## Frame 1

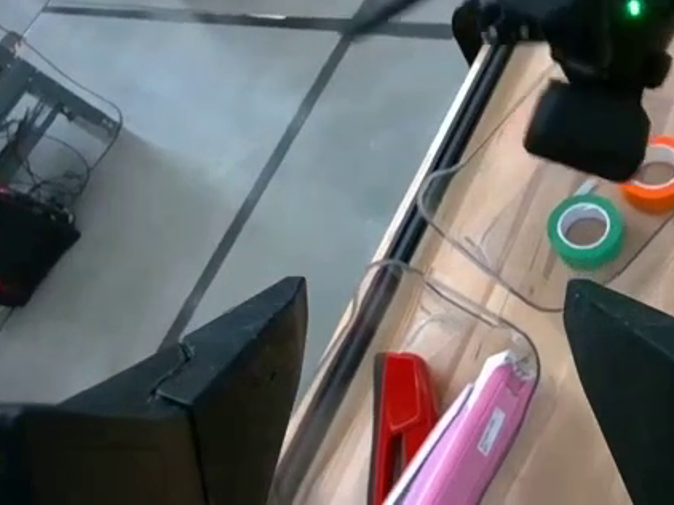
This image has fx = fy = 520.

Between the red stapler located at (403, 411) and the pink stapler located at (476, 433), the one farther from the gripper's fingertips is the red stapler.
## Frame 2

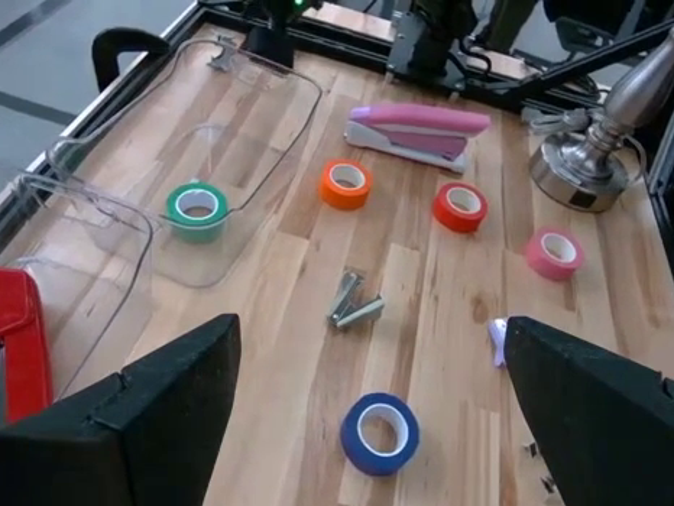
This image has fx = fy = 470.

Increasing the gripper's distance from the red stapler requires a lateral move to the right.
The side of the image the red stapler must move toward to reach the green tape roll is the right.
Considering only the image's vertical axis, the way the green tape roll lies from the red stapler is up.
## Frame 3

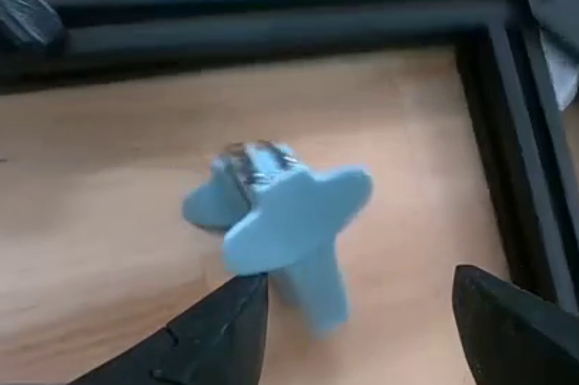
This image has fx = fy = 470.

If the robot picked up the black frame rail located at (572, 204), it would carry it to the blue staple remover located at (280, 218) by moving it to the left in the frame.
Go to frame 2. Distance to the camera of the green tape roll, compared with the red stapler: farther.
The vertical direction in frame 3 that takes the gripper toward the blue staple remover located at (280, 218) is up.
